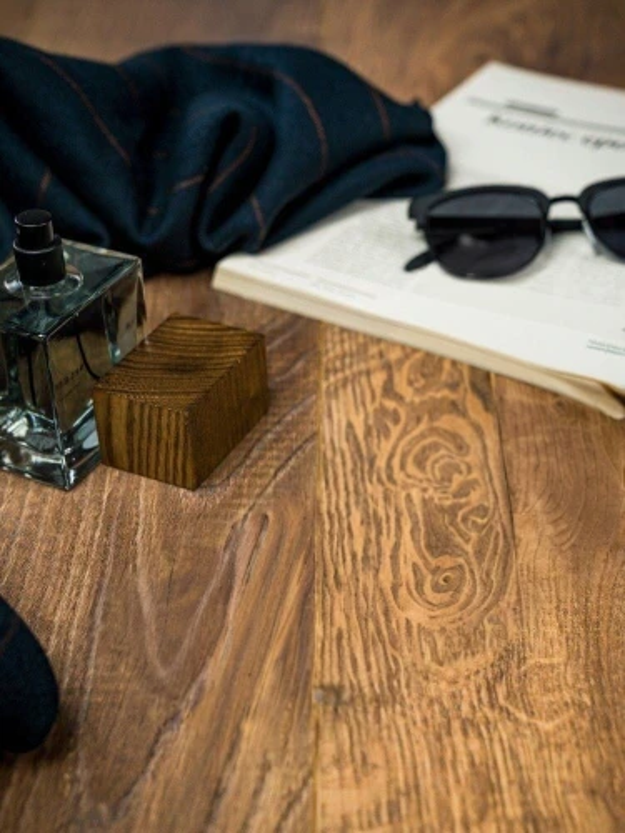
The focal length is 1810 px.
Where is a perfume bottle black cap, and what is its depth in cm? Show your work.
Pixel: (37, 249)
Edges: (30, 210), (45, 285)
Size in the image = √((45 − 30)² + (285 − 210)²) = 76 px
True size ≈ 2.5 cm
Depth = focal length × true size ÷ size in the image = 1810 × 2.5 ÷ 76 = 59.5 cm
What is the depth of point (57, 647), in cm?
54.4
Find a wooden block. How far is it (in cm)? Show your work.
Pixel: (182, 400)
Edges: (105, 463), (260, 335)
Size in the image = √((260 − 105)² + (463 − 335)²) = 201 px
True size ≈ 6.7 cm
Depth = focal length × true size ÷ size in the image = 1810 × 6.7 ÷ 201 = 60.3 cm
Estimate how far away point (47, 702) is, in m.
0.512
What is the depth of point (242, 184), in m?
0.730
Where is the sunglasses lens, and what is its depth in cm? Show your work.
Pixel: (485, 234)
Edges: (427, 237), (544, 229)
Size in the image = √((544 − 427)² + (237 − 229)²) = 117 px
True size ≈ 4.7 cm
Depth = focal length × true size ÷ size in the image = 1810 × 4.7 ÷ 117 = 72.7 cm
